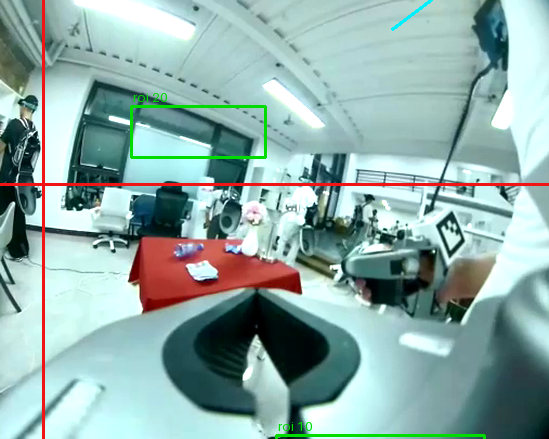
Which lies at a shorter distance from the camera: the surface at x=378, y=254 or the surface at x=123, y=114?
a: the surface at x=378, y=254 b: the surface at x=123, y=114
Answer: a
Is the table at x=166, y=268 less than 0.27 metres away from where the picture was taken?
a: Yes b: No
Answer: b
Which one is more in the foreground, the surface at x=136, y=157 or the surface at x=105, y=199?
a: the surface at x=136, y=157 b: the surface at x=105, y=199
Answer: b
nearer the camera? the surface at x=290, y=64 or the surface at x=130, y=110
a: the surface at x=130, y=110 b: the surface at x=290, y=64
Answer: b
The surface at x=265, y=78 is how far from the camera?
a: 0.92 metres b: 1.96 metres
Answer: b
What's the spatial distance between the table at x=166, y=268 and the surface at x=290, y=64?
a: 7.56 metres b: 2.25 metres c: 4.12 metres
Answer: b
